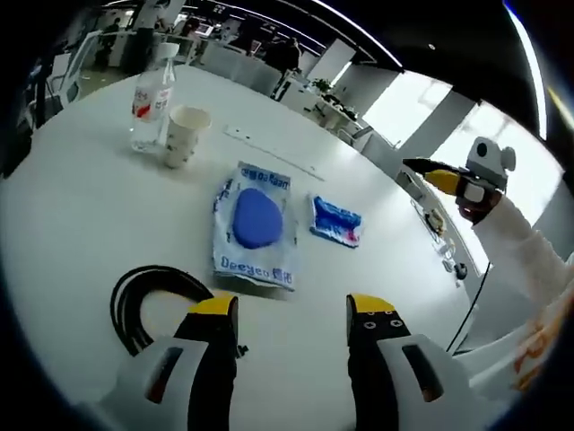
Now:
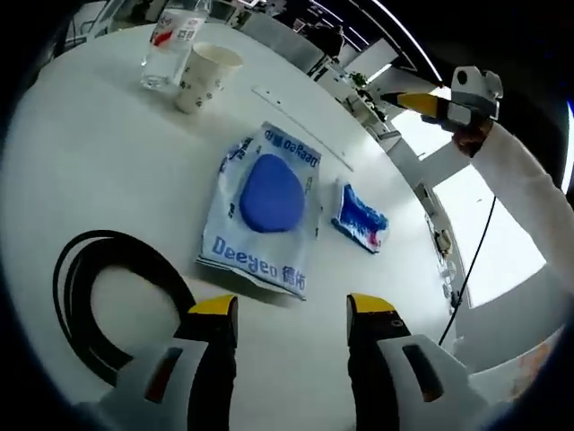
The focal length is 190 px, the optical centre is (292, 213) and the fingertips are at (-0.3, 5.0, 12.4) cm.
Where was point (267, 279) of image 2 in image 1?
[262, 279]
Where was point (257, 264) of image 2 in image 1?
[253, 270]
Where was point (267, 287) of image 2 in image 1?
[263, 285]
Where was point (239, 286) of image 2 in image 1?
[244, 288]
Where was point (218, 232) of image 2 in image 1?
[222, 253]
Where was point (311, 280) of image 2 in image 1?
[297, 276]
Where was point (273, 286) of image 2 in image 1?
[267, 283]
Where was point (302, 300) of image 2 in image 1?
[291, 291]
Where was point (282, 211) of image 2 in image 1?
[266, 230]
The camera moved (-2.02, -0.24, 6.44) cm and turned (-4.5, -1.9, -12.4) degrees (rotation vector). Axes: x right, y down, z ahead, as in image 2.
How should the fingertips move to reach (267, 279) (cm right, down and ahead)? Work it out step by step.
Same point in image 1: (262, 279)
Lens distortion: small
With the camera's turn undone = (262, 279) rotated by (4.5, 1.9, 12.4) degrees = (257, 255)
Parallax in y = 255 − 279 = -24 px
Pixels from centre = 255 − 213 = 42 px
Depth = (focal length × move down − pixels from centre × move ahead) ÷ parallax = (190 × (-0.24) − 42 × 6.44) ÷ (-24) = (-45.6 − 270.48) ÷ (-24) = -316.08 ÷ (-24) = 13.2 cm
Right of the camera ≈ -1.8 cm
Down from the camera ≈ 4.9 cm
Offset = (right, down, depth) − fingertips = (-1.8, 4.9, 13.2) − (-0.3, 5.0, 12.4) = (-1.5, -0.1, 0.8) cm
If I closed now, would that point be between the fingertips? maybe
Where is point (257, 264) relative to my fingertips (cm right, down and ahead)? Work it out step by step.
Same point in image 1: (253, 270)
Lens distortion: small
With the camera's turn undone = (253, 270) rotated by (4.5, 1.9, 12.4) degrees = (251, 245)
Parallax in y = 245 − 264 = -19 px
Pixels from centre = 245 − 213 = 32 px
Depth = (focal length × move down − pixels from centre × move ahead) ÷ parallax = (190 × (-0.24) − 32 × 6.44) ÷ (-19) = (-45.6 − 206.08) ÷ (-19) = -251.68 ÷ (-19) = 13.2 cm
Right of the camera = (x − centre x) × depth ÷ focal length = (257 − 292) × 13.2 ÷ 190 = -2.4 cm
Down from the camera = (y − centre y) × depth ÷ focal length = (264 − 213) × 13.2 ÷ 190 = 3.5 cm
Offset = (right, down, depth) − fingertips = (-2.4, 3.5, 13.2) − (-0.3, 5.0, 12.4) = (-2.1, -1.5, 0.8) cm
If I closed now, would that point be between the fingertips? maybe
